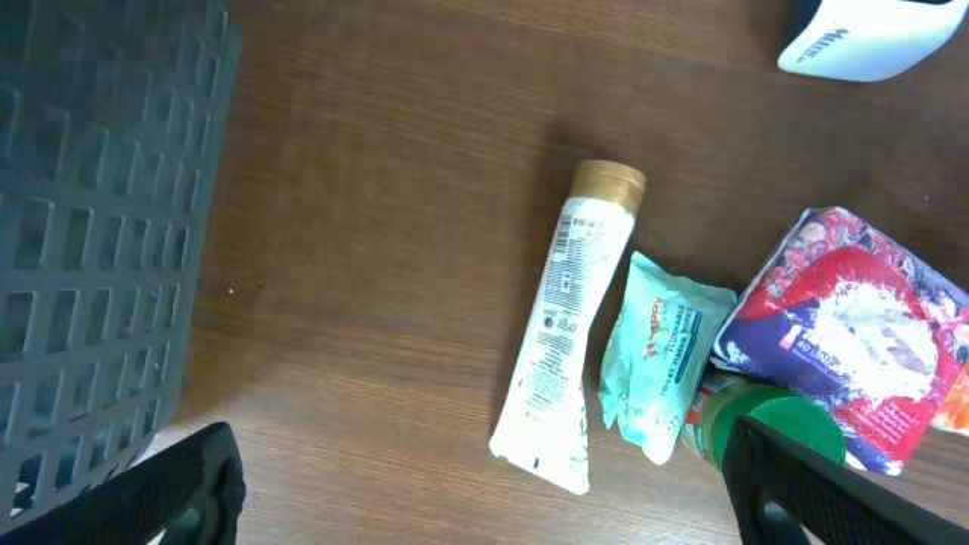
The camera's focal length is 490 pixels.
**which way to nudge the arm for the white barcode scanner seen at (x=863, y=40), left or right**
Right

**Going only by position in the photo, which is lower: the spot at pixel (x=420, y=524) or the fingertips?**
The spot at pixel (x=420, y=524)

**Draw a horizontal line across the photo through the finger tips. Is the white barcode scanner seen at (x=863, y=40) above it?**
Yes

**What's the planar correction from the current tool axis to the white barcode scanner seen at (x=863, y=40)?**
Right: 249mm, up: 70mm

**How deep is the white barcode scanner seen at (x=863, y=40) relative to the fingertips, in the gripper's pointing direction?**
285mm

